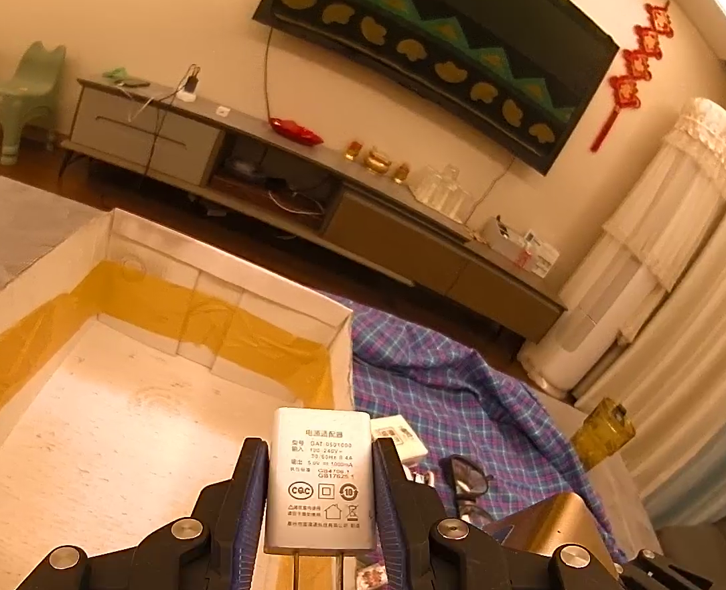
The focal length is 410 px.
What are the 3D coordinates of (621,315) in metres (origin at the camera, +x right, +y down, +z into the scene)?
(1.257, 0.061, 1.721)

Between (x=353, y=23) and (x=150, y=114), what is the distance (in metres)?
0.821

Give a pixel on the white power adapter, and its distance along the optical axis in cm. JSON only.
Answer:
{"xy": [319, 481], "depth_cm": 10.5}

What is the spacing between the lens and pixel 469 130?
169.6cm

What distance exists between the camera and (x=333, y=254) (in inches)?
74.33

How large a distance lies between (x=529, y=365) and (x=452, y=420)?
5.386 ft

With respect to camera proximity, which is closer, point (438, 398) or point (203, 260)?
point (203, 260)

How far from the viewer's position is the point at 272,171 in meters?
1.640

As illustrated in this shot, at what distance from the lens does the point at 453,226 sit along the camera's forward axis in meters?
1.639

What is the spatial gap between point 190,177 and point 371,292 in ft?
2.863

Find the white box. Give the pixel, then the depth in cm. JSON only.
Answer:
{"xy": [344, 368], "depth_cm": 28.4}

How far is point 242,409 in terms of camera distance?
1.128 ft

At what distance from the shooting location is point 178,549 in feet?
0.204

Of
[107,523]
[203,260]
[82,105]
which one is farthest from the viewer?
[82,105]

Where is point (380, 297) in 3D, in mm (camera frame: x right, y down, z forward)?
(73, 8, 1767)

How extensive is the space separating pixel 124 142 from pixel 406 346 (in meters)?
1.320

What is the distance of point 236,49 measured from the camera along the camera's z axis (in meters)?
1.413

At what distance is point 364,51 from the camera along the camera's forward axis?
1.406m

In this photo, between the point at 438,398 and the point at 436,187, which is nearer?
the point at 438,398
